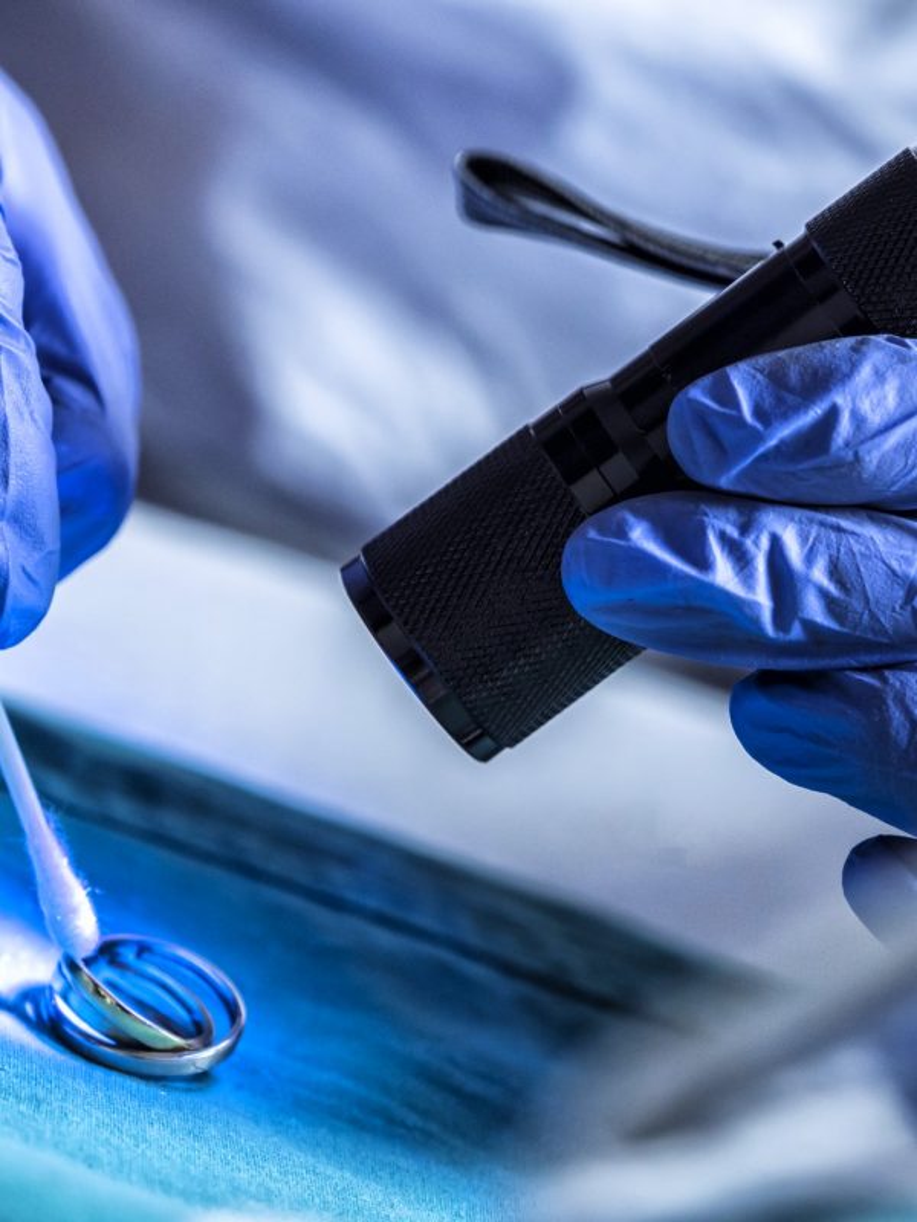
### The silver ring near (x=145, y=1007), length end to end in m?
0.022

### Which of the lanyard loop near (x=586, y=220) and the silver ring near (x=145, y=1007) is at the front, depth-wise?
silver ring

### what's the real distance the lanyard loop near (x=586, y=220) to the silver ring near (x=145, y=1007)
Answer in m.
0.117

